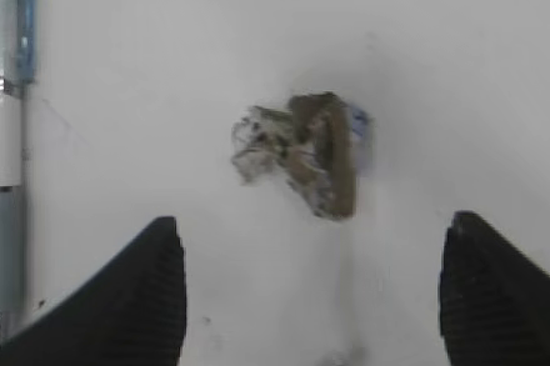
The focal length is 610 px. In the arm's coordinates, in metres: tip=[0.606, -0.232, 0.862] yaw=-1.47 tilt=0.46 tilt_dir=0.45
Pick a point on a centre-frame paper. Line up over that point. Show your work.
Centre-frame paper: pixel (310, 150)
Going straight down, the gripper lands at: (335, 194)
Offset right in the image ≈ -0.007 m
Offset up in the image ≈ 0.013 m
Image right, in the arm's axes = (cos(yaw), sin(yaw)) = (cos(-1.47), sin(-1.47)) = (0.101, -0.995)
Image up, in the arm's axes = (-sin(yaw), cos(yaw)) = (0.995, 0.101)
Move = offset right × image right + offset up × image up = -0.007 × (0.101, -0.995) + 0.013 × (0.995, 0.101) = (0.012, 0.008) m
Target = tip + move = (0.606, -0.232) + (0.012, 0.008) = (0.618, -0.224) m
Length of the move = √(0.012² + 0.008²) = 0.014 m
Already lined up (within 0.02 m)? 0.014 < 0.02, so yes
